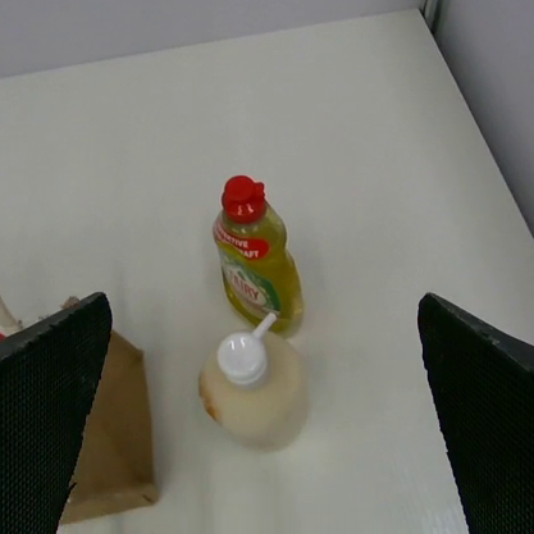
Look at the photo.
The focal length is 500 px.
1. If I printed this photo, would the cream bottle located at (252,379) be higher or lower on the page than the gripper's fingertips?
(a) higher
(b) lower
(b) lower
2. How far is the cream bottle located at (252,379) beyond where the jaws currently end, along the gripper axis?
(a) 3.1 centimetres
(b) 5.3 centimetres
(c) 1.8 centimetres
(b) 5.3 centimetres
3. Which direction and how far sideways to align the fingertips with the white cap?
left: 1.6 centimetres
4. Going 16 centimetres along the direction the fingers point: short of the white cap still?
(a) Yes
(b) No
(b) No
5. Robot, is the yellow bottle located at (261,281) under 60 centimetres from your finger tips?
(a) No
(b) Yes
(b) Yes
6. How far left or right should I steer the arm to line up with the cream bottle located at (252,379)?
left: 0.9 centimetres
